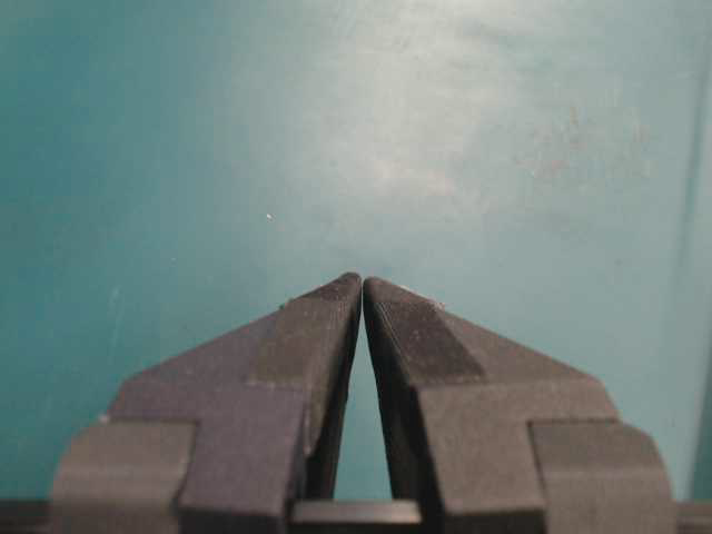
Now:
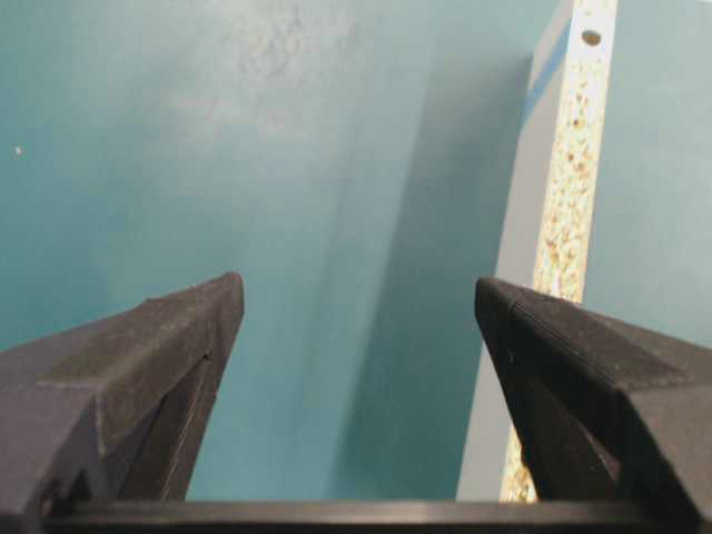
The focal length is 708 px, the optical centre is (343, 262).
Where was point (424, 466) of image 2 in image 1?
out of view
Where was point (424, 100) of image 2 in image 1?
out of view
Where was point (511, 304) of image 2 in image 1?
on the gripper
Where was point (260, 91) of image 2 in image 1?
[540, 195]
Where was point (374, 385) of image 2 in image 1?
out of view
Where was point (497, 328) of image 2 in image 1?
on the gripper
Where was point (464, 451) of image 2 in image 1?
out of view
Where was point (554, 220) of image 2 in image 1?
out of view
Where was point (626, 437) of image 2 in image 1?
on the gripper
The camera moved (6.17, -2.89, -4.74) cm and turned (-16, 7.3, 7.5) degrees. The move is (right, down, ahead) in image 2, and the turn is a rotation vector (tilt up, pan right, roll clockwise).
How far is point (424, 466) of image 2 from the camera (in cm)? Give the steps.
In image 1: out of view, so can't triangulate
Estimated depth ≈ 23.9 cm
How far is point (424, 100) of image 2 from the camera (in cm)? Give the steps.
In image 1: out of view, so can't triangulate
Estimated depth ≈ 28.7 cm
